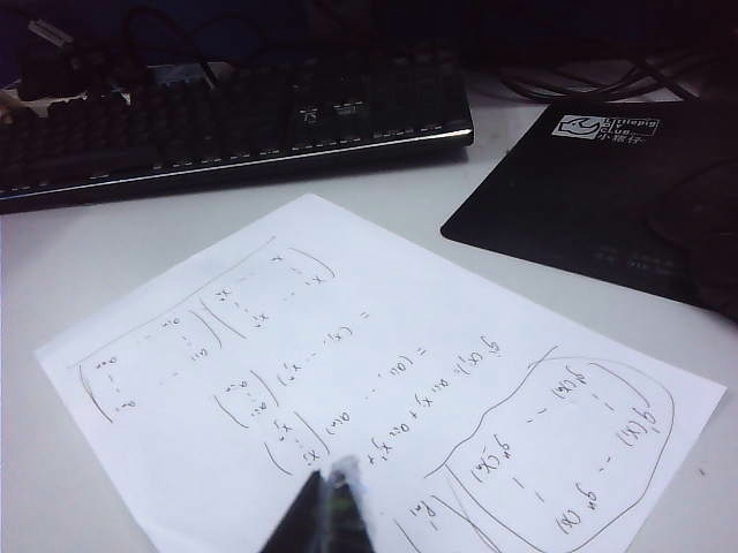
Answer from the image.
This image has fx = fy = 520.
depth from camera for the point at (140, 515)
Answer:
About 219 millimetres.
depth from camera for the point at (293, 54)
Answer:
About 523 millimetres.
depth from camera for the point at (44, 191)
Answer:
About 417 millimetres.
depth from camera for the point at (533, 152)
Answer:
About 397 millimetres.
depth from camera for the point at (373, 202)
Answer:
About 376 millimetres.
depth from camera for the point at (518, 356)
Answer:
About 256 millimetres.
